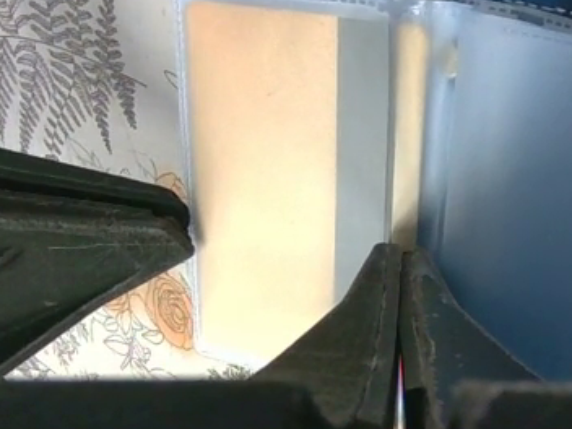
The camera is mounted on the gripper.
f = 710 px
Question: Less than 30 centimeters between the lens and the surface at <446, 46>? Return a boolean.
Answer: true

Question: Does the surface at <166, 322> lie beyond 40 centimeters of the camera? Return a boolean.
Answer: false

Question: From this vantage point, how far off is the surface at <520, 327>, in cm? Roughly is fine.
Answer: roughly 13 centimeters

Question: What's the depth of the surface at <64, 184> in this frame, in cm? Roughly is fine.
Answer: roughly 17 centimeters

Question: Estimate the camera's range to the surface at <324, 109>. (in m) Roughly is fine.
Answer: roughly 0.15 meters

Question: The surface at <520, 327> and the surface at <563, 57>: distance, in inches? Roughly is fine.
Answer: roughly 2 inches

